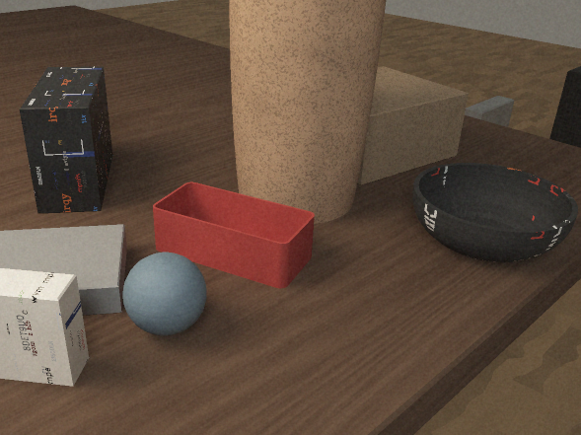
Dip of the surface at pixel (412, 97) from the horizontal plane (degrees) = 0
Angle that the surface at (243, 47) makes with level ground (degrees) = 89
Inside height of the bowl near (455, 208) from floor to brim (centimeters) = 3
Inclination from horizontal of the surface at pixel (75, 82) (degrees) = 0
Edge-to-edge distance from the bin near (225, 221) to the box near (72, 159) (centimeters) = 6
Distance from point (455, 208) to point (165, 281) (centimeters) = 24
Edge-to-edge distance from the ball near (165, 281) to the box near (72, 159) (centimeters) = 12
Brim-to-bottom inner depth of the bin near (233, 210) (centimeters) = 3
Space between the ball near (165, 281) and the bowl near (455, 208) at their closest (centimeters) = 15
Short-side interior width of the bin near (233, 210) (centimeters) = 4
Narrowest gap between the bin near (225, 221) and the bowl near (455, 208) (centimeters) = 7
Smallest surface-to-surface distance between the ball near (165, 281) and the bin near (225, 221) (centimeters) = 4
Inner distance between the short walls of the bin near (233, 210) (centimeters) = 9
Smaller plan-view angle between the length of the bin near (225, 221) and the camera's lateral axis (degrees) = 25
